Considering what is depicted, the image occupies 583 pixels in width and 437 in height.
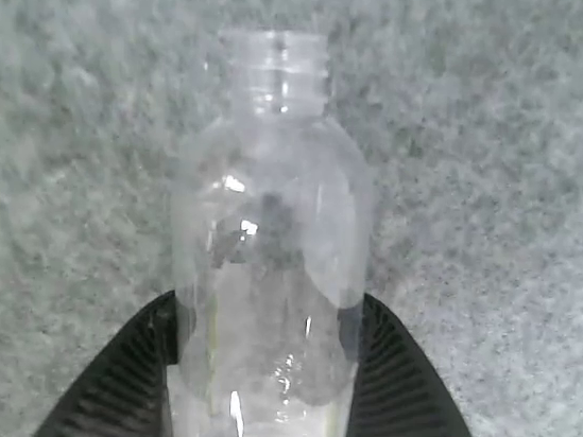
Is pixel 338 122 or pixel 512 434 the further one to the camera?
pixel 512 434

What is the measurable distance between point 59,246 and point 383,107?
0.087 meters

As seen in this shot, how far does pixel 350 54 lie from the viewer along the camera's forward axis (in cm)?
11.2

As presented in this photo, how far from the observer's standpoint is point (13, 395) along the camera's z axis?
5.19 inches

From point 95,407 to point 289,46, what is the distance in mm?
84

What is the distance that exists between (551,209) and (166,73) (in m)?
0.106

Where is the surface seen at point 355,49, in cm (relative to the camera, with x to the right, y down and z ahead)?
(1.5, -3.9, 11.2)

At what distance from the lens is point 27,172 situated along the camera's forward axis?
11.2cm

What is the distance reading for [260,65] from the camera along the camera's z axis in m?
0.108

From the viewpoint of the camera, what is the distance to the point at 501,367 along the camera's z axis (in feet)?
0.489

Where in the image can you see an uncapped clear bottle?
(268, 197)

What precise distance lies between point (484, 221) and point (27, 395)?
0.136 meters

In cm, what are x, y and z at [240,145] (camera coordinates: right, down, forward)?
(-1.2, -1.7, 11.0)

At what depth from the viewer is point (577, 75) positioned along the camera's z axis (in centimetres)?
12.0

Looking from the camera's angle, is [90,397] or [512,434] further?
[512,434]

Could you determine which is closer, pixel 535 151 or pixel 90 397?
pixel 90 397

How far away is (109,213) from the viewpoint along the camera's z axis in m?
0.118

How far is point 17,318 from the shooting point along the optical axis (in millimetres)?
125
